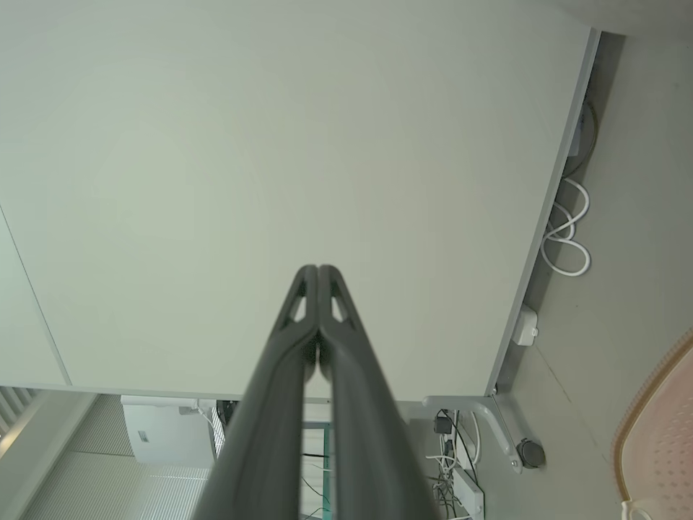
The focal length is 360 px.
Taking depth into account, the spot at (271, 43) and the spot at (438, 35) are 28 cm apart.
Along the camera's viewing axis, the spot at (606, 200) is 68 cm out.
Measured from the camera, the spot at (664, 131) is 56 cm away.
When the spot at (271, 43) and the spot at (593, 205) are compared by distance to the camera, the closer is the spot at (271, 43).
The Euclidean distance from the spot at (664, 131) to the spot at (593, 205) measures 18 cm.
